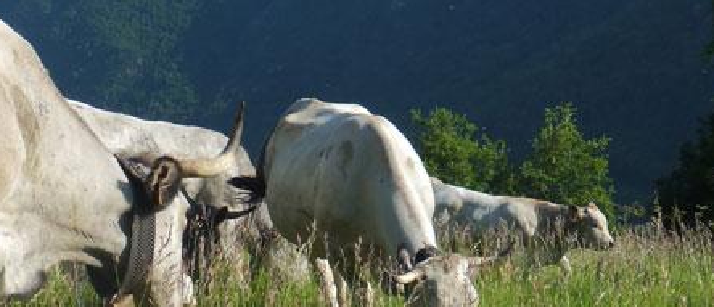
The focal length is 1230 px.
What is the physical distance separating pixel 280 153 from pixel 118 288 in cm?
630

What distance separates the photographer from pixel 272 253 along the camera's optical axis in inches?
592

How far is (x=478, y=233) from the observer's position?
22.4 m

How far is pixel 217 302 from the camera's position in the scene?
686 cm

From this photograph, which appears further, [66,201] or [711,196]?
[711,196]

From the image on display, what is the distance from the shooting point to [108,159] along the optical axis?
648 centimetres

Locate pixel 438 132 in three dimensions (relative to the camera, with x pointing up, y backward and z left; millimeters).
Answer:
(1291, -76263, -5033)

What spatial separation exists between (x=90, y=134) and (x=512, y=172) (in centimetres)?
7103

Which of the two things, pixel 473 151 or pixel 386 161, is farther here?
pixel 473 151

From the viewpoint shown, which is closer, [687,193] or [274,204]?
[274,204]

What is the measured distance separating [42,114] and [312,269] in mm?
6461

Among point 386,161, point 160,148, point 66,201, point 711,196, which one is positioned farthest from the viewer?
point 711,196

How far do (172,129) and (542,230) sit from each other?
9.80 metres

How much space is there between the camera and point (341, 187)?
1096 centimetres

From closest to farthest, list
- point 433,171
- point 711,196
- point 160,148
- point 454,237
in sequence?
point 160,148 < point 454,237 < point 711,196 < point 433,171

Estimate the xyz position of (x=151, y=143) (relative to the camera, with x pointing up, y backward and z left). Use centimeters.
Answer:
(12, -1513, 250)

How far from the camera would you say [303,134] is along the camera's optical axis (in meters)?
12.5

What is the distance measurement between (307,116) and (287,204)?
4.85 ft

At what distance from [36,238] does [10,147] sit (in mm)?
651

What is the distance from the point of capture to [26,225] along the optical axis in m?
5.86

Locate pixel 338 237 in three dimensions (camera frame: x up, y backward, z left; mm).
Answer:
(-751, -11093, 165)

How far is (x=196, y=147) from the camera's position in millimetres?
15944

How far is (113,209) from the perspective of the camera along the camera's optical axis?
6.38 m
